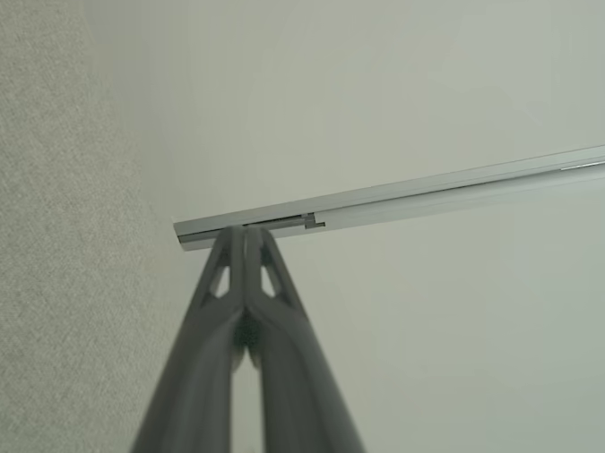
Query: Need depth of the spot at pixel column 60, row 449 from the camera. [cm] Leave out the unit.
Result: 21
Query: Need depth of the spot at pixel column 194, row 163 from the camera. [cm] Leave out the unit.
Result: 71
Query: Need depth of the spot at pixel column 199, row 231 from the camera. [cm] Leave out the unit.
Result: 77
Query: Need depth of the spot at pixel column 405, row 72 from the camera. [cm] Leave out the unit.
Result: 64
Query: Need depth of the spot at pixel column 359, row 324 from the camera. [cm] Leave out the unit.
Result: 86
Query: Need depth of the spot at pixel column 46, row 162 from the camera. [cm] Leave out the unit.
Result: 23
